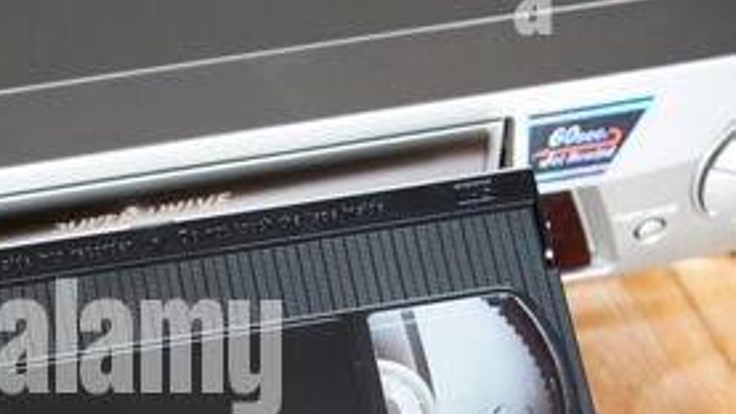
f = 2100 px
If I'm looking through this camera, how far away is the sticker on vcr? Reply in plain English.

About 0.497 metres from the camera.

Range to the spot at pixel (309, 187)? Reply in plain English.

I'd say 0.499 metres.

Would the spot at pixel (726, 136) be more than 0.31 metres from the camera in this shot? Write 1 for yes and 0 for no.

1

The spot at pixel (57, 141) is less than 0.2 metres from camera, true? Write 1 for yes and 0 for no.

0

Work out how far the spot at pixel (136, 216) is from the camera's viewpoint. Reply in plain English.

It's about 0.496 metres away.

